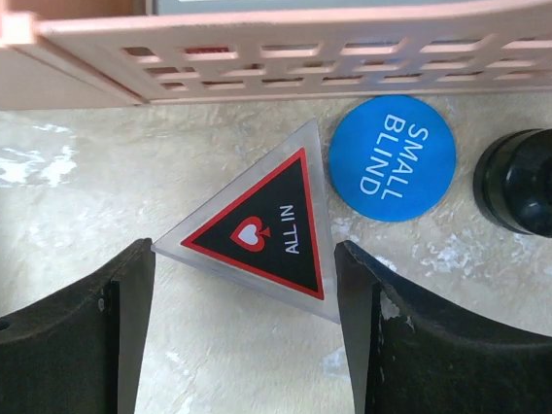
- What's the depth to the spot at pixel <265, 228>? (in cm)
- Its depth is about 14.5 centimeters.
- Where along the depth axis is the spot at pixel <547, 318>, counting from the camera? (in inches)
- About 7.2 inches from the camera.
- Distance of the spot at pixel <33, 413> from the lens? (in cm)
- Around 6.3 centimeters.
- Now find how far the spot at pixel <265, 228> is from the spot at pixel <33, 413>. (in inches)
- Close to 3.6 inches.
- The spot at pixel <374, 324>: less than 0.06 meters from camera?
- no
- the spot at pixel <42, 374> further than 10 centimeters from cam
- no
